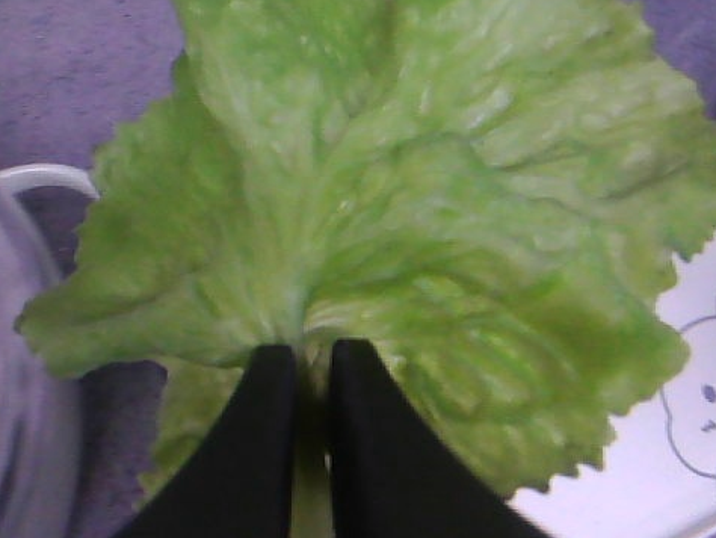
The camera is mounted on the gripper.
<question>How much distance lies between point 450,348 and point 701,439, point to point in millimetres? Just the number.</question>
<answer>377</answer>
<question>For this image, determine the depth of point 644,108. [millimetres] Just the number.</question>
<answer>142</answer>
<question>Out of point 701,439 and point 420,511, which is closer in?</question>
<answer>point 420,511</answer>
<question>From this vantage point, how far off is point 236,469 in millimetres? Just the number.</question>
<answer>82</answer>
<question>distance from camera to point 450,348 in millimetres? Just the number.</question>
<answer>125</answer>
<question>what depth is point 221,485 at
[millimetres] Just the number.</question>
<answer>79</answer>
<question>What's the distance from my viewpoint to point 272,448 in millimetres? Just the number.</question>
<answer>87</answer>
